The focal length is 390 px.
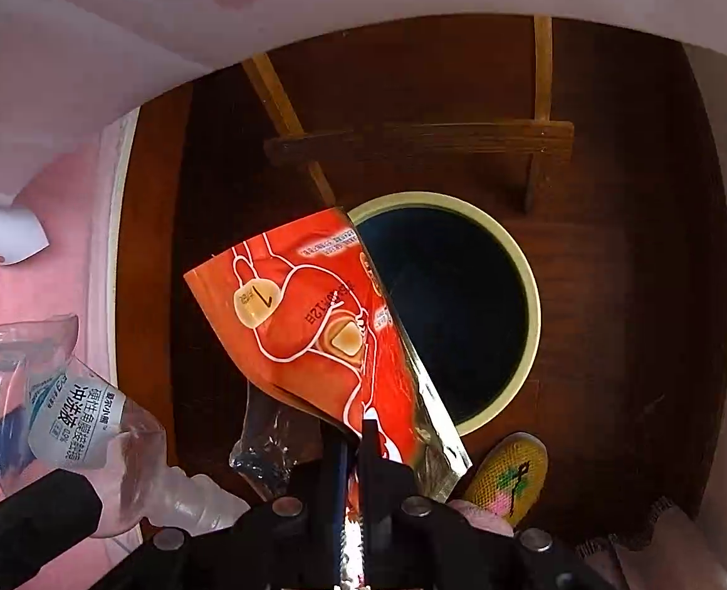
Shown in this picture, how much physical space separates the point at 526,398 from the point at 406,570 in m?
0.572

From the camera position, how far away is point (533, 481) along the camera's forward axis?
21.57 inches

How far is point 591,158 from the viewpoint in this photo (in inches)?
21.04

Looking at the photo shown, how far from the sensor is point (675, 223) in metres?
0.483

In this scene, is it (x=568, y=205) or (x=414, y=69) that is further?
(x=414, y=69)

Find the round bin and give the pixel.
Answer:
(514,282)

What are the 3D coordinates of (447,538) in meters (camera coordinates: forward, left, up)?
(0.063, -0.017, -0.048)

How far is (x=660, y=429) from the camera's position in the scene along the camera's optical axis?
48.0 centimetres

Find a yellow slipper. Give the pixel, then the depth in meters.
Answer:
(507, 477), 0.559 meters

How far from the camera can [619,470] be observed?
1.642 feet

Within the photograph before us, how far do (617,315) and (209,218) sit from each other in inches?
31.85

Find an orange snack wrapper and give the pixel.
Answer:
(314, 333)

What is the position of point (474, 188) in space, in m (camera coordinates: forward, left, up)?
(0.601, -0.183, 0.179)

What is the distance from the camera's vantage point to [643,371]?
49.8 cm

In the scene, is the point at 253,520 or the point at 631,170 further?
the point at 631,170

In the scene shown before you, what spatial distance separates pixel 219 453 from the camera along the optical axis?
0.748 m

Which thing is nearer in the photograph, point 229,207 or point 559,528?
point 559,528

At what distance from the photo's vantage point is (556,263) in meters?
0.555

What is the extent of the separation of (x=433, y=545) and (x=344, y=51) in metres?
0.864

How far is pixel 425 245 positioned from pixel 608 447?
0.465m
